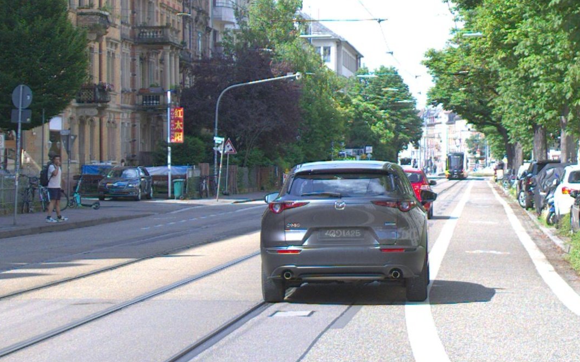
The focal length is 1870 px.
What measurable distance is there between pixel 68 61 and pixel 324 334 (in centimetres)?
5125

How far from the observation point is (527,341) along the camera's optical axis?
1589cm

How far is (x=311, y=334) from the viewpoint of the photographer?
54.4 feet

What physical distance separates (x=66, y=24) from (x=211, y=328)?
51012 mm

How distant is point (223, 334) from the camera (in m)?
16.8

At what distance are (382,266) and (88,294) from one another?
438cm

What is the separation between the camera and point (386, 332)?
662 inches

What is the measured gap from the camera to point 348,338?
53.4 ft

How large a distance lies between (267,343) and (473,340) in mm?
1769

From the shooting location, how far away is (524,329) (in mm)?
17106

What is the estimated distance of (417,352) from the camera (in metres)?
15.1

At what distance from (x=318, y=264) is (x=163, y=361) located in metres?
4.84

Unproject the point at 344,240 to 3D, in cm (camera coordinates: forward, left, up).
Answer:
(1932, -56, -61)

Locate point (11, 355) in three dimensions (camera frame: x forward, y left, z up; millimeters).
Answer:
(14850, 2210, -1378)

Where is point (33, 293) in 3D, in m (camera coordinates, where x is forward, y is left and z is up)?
(21.89, 3.00, -1.30)

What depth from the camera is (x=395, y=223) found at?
1908 cm

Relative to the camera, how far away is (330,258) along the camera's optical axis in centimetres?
1910

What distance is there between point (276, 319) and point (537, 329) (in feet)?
8.97
